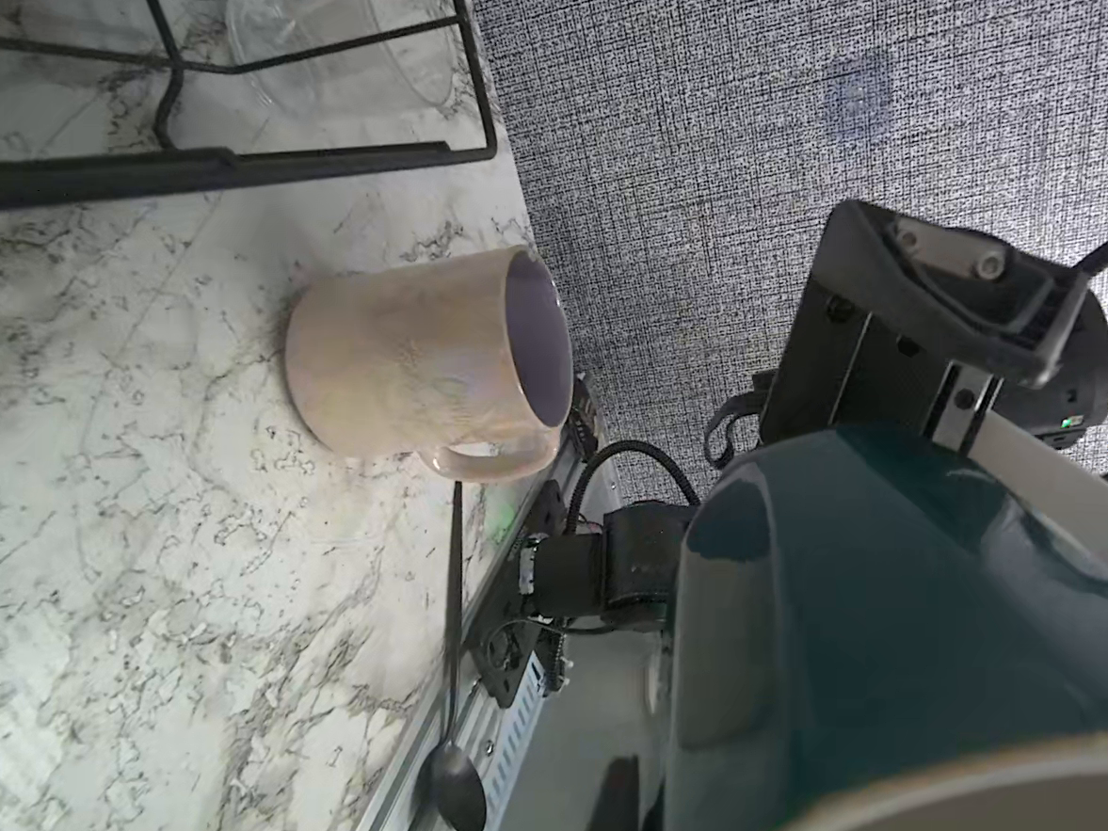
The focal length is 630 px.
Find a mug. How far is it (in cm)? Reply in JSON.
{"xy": [427, 355], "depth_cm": 27.8}
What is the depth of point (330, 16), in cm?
36.3
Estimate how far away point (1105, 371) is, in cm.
24.2
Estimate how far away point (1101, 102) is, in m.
0.59
